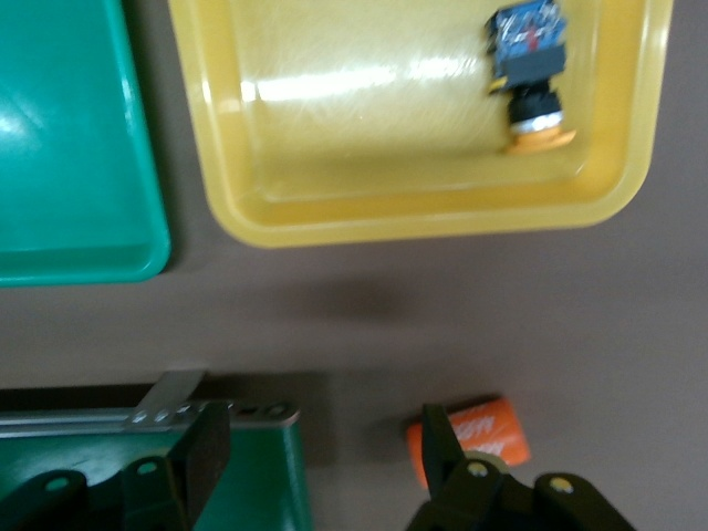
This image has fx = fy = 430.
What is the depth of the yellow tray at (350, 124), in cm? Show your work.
True size: about 26.7 cm
Edge pixels: (194, 123), (655, 123)
Size in the image = 655 - 194 = 461 px
Depth = focal length * true size / size in the image = 430 * 26.7 / 461 = 24.9 cm
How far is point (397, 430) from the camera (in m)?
0.349
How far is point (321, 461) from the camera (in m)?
0.362
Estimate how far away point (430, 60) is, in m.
0.260
